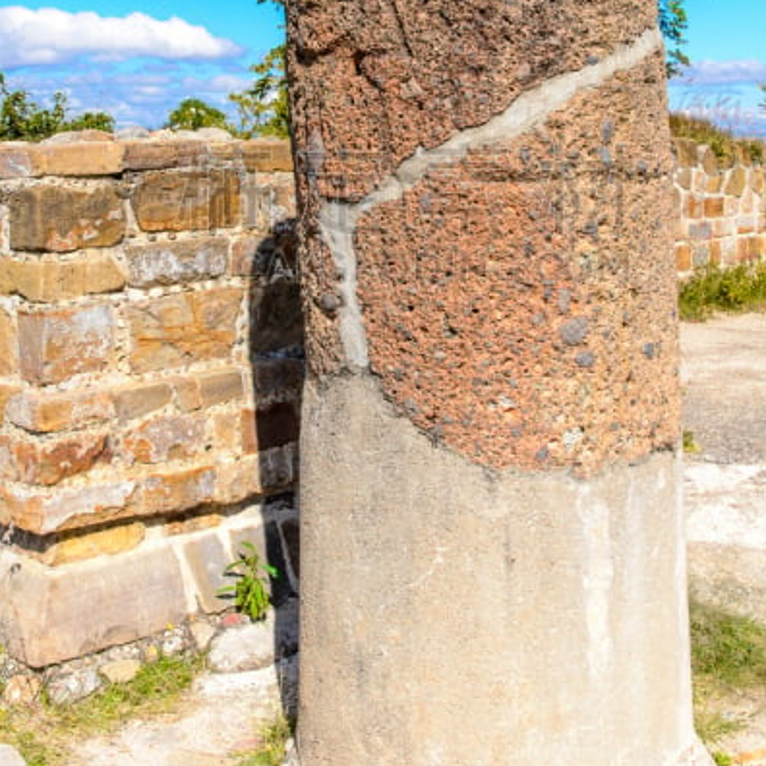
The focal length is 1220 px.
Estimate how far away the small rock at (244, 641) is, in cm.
390.6
